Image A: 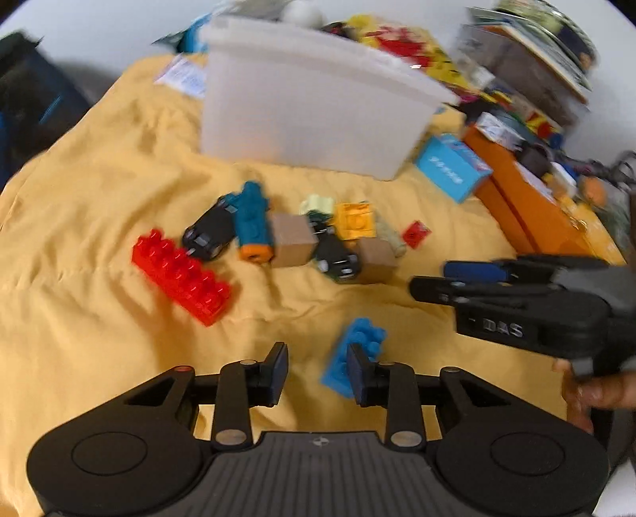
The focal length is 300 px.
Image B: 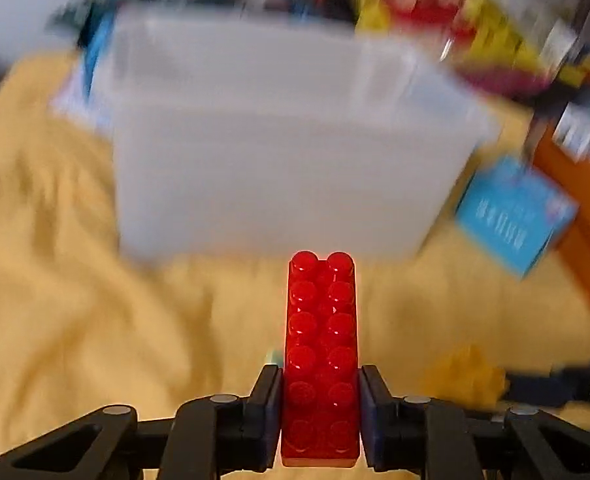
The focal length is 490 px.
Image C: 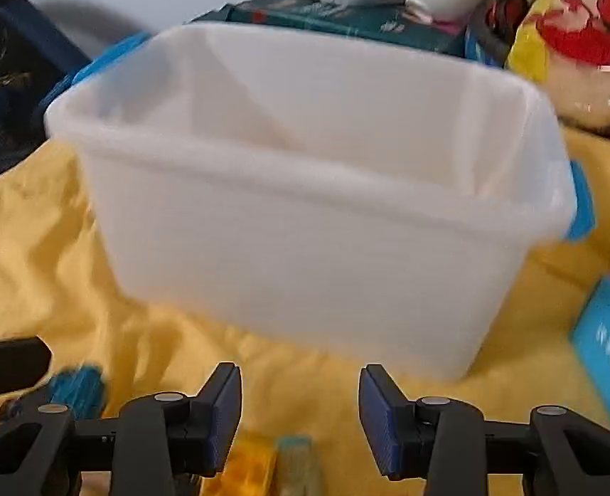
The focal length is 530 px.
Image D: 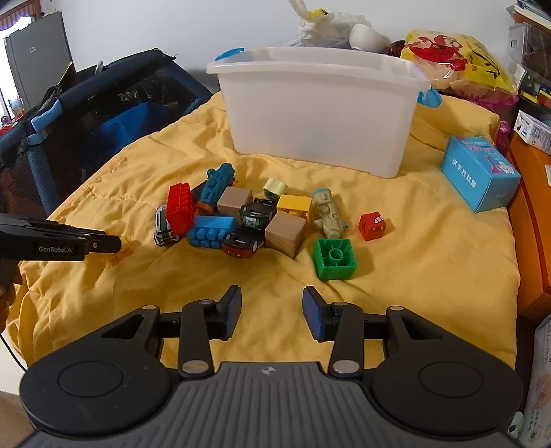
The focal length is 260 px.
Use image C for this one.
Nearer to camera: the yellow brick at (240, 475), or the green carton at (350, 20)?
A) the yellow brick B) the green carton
A
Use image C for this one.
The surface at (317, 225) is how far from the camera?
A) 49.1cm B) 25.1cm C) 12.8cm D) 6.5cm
B
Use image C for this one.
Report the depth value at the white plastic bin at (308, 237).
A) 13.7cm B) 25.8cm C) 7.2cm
B
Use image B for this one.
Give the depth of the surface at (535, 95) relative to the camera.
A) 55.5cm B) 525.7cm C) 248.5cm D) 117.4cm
A
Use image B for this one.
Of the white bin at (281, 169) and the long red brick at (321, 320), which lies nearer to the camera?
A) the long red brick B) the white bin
A
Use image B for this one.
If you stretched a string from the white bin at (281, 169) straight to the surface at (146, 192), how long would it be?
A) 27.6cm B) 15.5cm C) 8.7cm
C
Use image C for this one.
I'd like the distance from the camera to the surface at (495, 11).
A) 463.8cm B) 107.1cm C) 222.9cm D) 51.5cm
D
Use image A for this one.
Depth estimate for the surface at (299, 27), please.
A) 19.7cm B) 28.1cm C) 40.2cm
B
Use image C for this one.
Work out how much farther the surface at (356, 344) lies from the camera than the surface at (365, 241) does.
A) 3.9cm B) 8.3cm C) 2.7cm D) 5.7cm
D
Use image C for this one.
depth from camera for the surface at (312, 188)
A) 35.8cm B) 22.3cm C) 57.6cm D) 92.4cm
B
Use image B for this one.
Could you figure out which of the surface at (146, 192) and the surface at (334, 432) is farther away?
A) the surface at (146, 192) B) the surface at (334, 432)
A
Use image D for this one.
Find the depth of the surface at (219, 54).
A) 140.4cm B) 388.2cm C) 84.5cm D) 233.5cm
C
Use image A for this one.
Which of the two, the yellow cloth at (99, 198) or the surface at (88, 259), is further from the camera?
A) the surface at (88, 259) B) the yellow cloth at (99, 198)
B
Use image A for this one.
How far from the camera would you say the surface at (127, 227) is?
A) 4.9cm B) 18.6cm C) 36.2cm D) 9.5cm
B
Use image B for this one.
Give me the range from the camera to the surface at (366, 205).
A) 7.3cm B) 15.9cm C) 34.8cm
C
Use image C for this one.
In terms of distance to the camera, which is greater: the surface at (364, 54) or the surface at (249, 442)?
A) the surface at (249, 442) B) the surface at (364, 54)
B
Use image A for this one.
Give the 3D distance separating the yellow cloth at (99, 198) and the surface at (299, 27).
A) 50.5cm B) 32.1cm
B
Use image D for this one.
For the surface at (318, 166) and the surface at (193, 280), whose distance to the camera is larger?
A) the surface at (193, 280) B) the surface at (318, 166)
B
